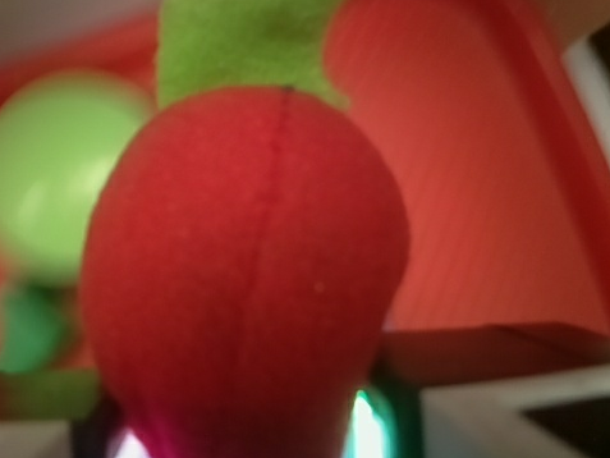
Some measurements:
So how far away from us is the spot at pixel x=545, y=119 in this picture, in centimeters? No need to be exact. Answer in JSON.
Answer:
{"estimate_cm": 20}
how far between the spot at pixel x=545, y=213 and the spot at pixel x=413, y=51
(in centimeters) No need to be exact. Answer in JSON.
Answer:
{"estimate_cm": 9}
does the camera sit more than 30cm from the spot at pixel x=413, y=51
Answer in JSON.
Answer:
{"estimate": false}
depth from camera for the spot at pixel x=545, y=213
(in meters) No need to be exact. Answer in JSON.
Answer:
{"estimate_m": 0.20}
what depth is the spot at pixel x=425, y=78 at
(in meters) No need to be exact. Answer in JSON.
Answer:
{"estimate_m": 0.20}
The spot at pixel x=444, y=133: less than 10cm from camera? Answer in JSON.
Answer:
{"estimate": false}
